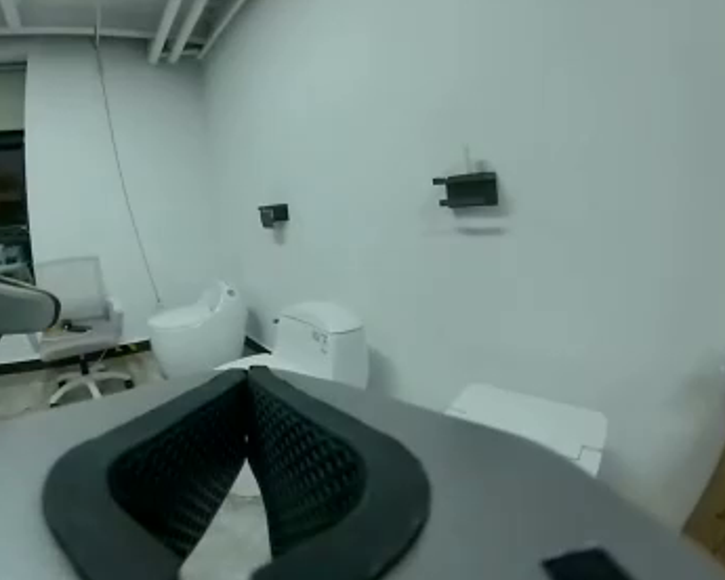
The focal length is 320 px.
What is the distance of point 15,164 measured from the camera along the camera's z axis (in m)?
1.251

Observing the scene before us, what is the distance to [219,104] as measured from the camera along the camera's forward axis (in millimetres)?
1965

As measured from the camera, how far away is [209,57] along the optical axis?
76.02 inches

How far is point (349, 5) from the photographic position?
1.027m

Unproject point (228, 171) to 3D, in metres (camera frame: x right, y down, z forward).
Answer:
(-0.961, -0.864, 2.077)

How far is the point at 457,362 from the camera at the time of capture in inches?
47.13

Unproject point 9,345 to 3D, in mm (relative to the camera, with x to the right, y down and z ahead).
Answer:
(-2432, 600, 1425)

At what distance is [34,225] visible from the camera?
1409 mm

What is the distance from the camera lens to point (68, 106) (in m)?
1.377

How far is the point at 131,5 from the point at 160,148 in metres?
1.200

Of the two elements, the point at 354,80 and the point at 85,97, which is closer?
the point at 354,80

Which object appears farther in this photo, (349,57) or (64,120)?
(64,120)

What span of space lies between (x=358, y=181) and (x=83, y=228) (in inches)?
78.79

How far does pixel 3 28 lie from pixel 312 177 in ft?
8.302

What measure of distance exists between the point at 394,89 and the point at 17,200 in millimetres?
2578

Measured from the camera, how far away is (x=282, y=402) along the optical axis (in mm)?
94

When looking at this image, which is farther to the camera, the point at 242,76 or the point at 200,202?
the point at 200,202

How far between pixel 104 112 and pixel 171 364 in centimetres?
196.0

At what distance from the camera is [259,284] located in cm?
209.7

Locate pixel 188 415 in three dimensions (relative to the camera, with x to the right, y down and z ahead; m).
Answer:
(-0.044, 0.036, 0.077)

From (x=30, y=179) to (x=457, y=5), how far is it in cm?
269.1
